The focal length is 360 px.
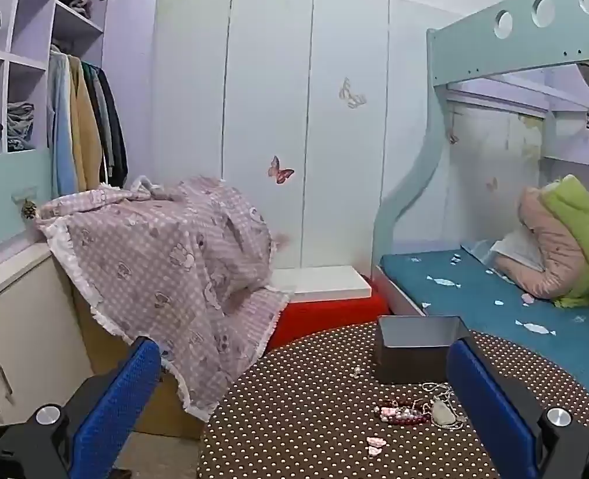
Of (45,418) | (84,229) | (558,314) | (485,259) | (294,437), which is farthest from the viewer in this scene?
(485,259)

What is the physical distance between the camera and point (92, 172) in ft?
3.712

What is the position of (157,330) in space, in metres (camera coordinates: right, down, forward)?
(-0.414, 0.271, 0.996)

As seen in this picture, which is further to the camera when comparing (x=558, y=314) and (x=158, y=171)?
(x=158, y=171)

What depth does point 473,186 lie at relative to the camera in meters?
1.835

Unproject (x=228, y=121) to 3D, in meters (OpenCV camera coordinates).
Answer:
(-0.311, -0.553, 1.597)

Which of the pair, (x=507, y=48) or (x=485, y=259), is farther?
(x=485, y=259)

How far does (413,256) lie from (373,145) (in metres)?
0.619

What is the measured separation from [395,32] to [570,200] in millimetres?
1193

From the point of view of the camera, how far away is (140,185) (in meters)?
1.279

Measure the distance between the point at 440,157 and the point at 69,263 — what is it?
173.8 cm

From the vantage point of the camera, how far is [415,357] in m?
0.467

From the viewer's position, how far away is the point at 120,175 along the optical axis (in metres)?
1.387

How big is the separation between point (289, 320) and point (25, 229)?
1089 mm

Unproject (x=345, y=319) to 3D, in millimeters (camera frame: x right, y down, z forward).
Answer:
(223, 352, 1547)

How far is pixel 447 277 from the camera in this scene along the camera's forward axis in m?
1.579

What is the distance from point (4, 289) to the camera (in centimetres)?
63.6

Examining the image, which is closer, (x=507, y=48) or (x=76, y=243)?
(x=76, y=243)

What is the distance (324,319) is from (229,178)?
0.791 metres

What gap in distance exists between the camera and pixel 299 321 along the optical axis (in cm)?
151.7

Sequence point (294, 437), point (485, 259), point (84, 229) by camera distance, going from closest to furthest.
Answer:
point (294, 437) → point (84, 229) → point (485, 259)

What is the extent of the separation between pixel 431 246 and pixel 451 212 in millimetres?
220

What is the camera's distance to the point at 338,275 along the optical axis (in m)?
1.729
